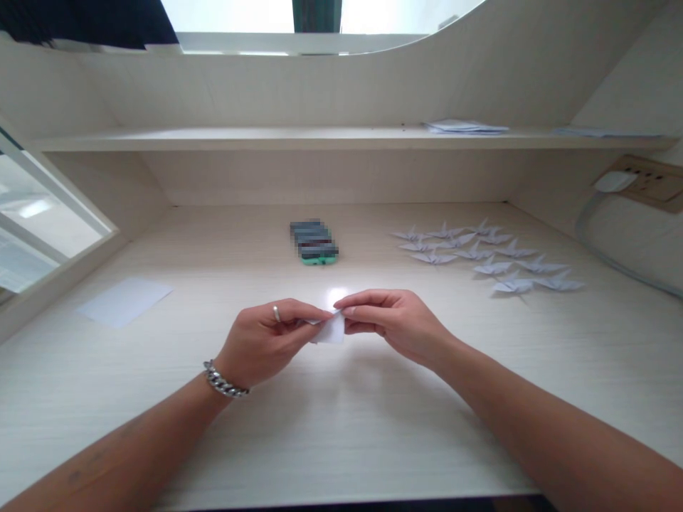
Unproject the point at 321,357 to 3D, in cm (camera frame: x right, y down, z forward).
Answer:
(-2.5, 16.5, 27.1)

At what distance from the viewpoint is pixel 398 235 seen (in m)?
0.508

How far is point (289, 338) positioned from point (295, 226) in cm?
33.4

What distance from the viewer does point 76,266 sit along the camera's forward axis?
34.2cm

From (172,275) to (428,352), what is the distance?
0.423 m

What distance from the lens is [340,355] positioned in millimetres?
275

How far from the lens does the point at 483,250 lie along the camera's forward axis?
1.514 ft

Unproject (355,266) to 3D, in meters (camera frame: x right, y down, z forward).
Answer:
(0.024, 0.027, 0.419)

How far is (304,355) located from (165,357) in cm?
17.4

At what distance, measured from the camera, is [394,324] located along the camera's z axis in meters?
0.215

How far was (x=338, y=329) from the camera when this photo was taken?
23.5 centimetres

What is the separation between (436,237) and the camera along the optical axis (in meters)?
0.506

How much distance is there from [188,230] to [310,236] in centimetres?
38.8

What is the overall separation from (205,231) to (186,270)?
244 mm

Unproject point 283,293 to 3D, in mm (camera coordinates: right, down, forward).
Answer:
(-95, 82, 358)

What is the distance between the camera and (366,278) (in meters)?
0.396

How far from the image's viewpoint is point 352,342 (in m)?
0.292
